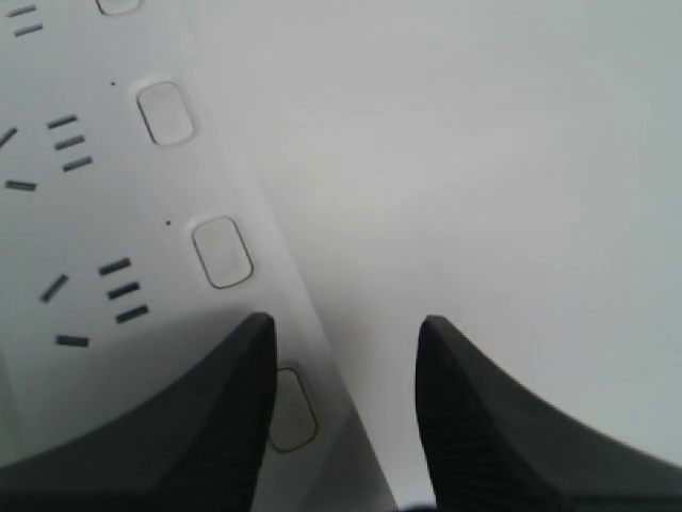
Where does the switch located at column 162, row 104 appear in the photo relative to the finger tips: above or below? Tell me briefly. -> In the photo, the switch located at column 162, row 104 is above the finger tips.
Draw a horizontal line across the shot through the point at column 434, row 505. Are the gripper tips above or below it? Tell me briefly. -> The gripper tips appear above the point at column 434, row 505 in the shot.
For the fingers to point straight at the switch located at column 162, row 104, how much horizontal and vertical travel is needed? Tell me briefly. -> Go 1.9 inches left and 2.2 inches up.
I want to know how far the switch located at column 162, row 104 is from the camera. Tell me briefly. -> About 5.7 inches.
